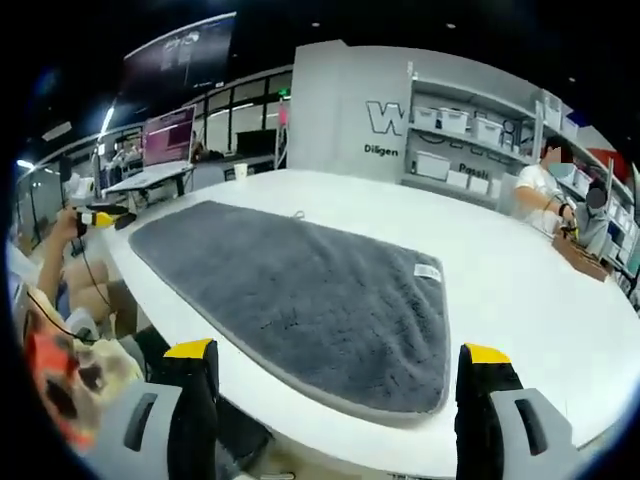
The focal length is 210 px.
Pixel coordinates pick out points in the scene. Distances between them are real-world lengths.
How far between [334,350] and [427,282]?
7.86 inches

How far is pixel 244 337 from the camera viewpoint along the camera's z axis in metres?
0.208

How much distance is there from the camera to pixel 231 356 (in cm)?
18.4

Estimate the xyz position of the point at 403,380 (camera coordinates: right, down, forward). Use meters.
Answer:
(0.072, 0.130, 0.170)

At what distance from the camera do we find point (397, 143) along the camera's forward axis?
2.422 m

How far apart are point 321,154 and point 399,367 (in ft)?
9.708

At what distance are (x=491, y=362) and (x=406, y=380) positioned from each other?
0.418 ft

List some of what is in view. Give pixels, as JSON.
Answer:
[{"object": "table", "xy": [519, 300]}]

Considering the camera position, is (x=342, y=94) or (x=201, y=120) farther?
(x=201, y=120)

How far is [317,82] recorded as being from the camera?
7.448 ft

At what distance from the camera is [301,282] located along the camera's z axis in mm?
299

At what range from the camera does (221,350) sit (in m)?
0.188

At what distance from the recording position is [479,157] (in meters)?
2.030

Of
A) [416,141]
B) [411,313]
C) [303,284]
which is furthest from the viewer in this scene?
[416,141]

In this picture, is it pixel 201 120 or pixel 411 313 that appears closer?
pixel 411 313

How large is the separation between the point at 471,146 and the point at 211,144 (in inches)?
205.74

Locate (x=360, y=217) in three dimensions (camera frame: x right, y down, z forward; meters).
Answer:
(0.083, -0.087, 0.580)

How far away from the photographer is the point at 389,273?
33.5cm
